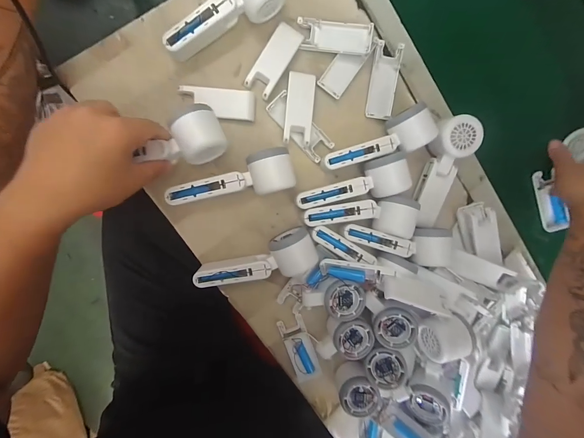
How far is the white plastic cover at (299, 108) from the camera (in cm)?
38.9
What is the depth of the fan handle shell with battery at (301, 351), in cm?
41.8
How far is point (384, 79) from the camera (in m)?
0.39
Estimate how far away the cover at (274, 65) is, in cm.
37.7
